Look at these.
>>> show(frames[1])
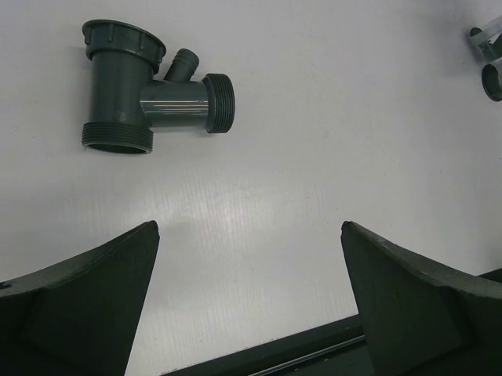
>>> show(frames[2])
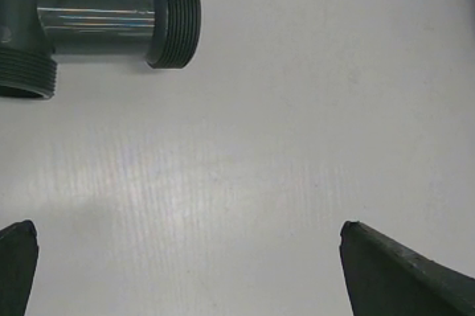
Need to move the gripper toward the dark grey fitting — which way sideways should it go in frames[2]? left
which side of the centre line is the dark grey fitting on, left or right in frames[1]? left
